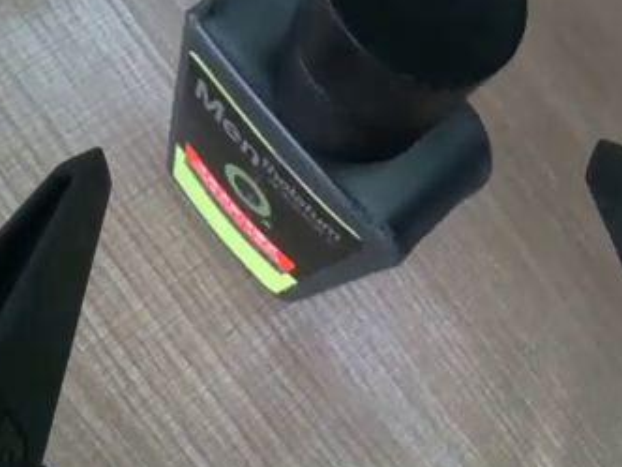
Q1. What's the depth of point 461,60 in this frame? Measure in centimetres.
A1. 8.6 centimetres

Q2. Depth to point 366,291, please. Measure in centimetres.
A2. 22.1 centimetres

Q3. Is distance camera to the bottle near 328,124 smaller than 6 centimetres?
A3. no

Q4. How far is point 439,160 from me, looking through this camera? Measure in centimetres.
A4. 11.9 centimetres

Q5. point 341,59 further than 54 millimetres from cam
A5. yes

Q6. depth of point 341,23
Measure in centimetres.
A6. 8.3 centimetres

